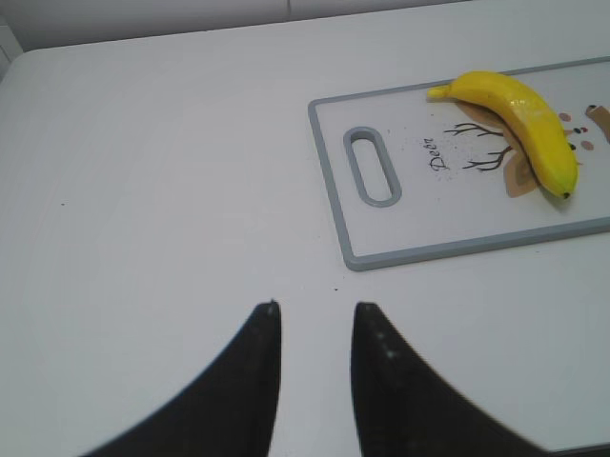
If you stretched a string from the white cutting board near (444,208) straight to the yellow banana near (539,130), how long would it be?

Around 11.5cm.

